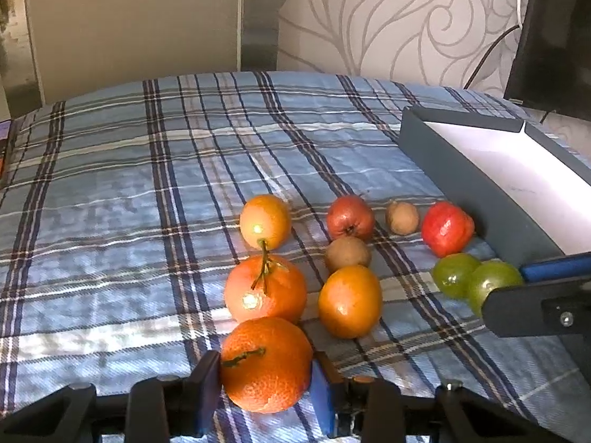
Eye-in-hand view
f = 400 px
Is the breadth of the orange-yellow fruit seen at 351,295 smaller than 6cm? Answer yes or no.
yes
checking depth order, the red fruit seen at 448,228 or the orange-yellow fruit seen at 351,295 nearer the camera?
the orange-yellow fruit
